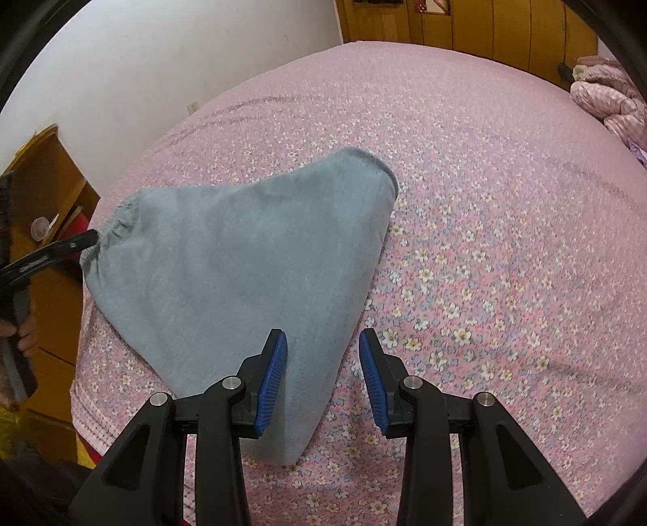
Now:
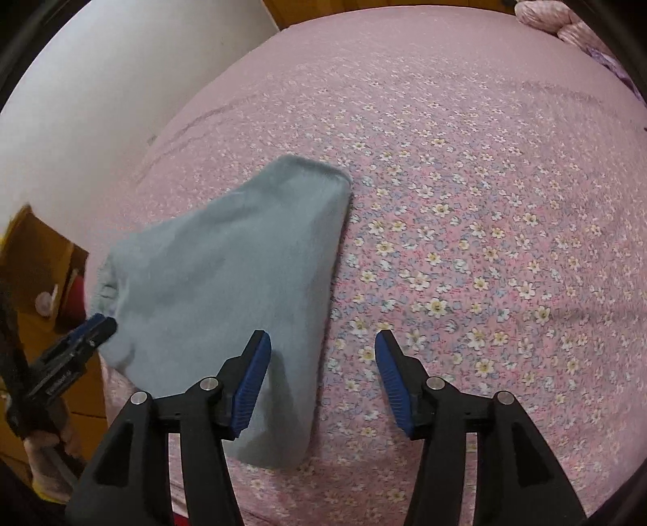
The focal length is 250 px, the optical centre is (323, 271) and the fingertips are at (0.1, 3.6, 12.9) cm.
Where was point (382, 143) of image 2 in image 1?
[438, 181]
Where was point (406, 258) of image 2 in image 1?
[443, 288]
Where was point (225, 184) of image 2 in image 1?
[279, 170]
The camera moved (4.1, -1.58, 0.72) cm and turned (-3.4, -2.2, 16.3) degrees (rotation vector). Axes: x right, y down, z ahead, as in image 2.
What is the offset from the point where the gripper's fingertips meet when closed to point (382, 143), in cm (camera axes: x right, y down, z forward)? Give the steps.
Match in image 1: (438, 181)
Lens distortion: too large to triangulate
Estimated depth ≈ 22.2 cm
Right of the camera ≈ 6.0 cm
Down from the camera ≈ -13.0 cm
From the fingertips = (right, down, depth) - fingertips = (6.0, -13.0, 22.2) - (0.1, 3.6, 12.9) = (5.9, -16.6, 9.3) cm
Between the fingers? no
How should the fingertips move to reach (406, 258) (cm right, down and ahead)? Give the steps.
Match in image 1: (443, 288)
Lens distortion: too large to triangulate
Estimated depth ≈ 16.5 cm
Right of the camera ≈ 5.8 cm
Down from the camera ≈ -0.9 cm
From the fingertips = (right, down, depth) - fingertips = (5.8, -0.9, 16.5) - (0.1, 3.6, 12.9) = (5.7, -4.5, 3.6) cm
Between the fingers? no
